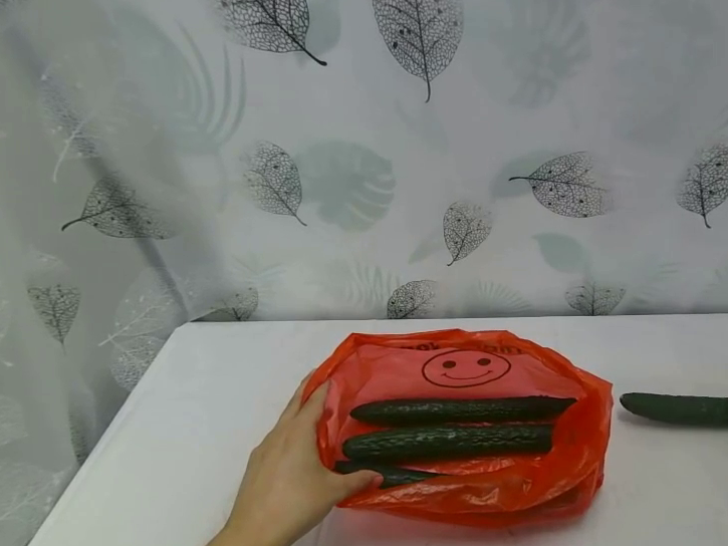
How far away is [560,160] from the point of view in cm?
56.7

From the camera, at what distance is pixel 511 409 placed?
1.804ft

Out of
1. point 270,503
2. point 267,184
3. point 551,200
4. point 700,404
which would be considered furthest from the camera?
point 267,184

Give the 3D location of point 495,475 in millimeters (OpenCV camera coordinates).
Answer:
(119, 205, 416)

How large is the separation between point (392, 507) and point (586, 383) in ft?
0.683

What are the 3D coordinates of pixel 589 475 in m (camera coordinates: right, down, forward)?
(0.207, 0.210, 0.408)

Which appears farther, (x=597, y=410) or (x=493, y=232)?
(x=493, y=232)

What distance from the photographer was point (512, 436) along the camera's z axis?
20.09 inches

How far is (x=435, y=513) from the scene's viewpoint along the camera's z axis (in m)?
0.404

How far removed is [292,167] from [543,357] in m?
0.416

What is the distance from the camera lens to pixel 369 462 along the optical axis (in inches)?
21.13

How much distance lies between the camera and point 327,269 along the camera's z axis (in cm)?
74.9

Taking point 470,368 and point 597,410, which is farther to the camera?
point 470,368

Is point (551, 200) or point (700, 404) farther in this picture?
point (551, 200)

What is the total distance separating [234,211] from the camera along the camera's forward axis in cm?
69.3

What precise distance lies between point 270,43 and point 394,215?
0.861 ft

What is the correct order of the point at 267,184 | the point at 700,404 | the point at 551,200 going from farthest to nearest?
the point at 267,184
the point at 551,200
the point at 700,404

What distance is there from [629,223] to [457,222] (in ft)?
0.787

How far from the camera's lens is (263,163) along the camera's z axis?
0.650 metres

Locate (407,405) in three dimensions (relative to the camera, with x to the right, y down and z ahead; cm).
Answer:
(5.3, 17.6, 56.9)

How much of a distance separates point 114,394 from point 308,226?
1.189 feet

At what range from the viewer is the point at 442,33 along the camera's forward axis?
0.488 metres

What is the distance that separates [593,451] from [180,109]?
60.2cm
